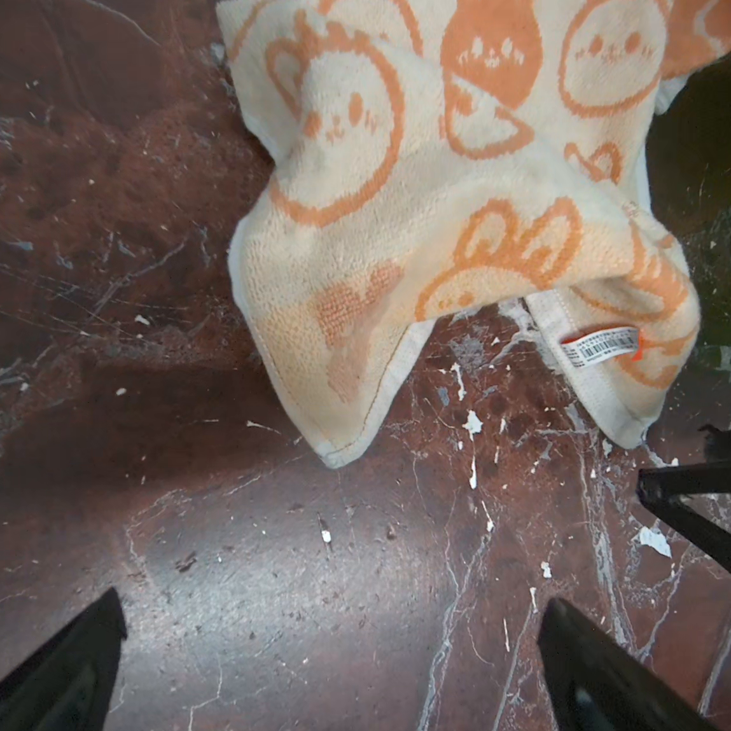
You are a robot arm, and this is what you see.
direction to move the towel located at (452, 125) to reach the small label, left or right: right
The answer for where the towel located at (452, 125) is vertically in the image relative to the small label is up.
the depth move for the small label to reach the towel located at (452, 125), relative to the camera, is closer
